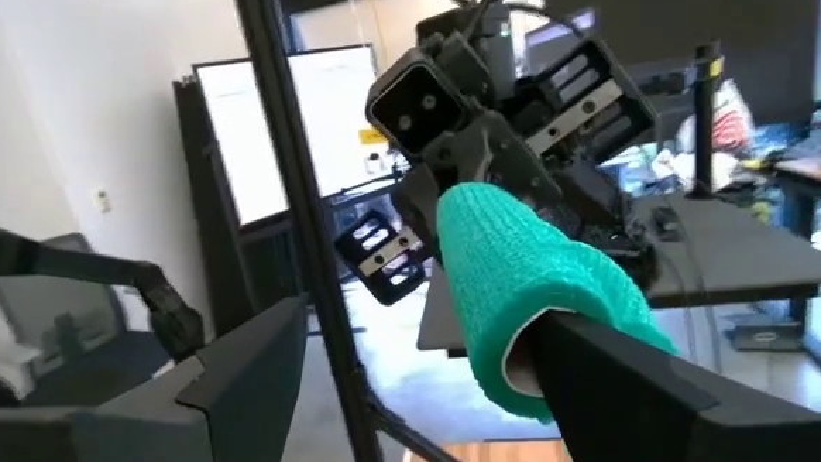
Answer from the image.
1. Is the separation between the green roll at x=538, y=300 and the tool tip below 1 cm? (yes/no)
No.
